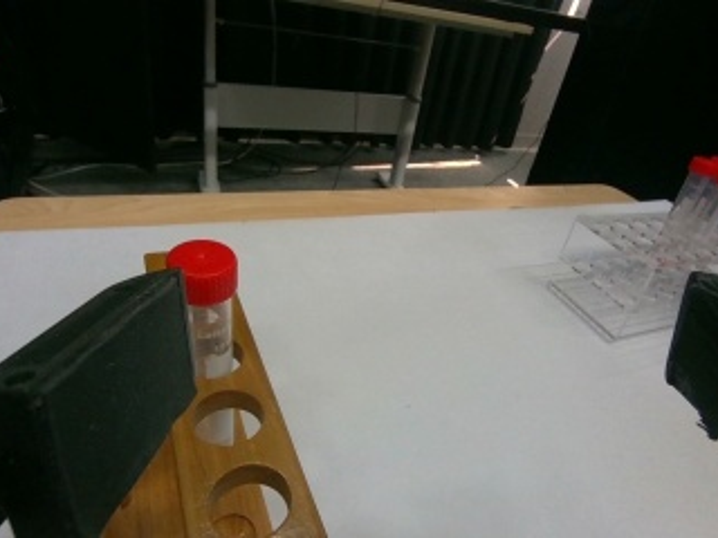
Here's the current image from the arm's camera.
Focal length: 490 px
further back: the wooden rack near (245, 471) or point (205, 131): point (205, 131)
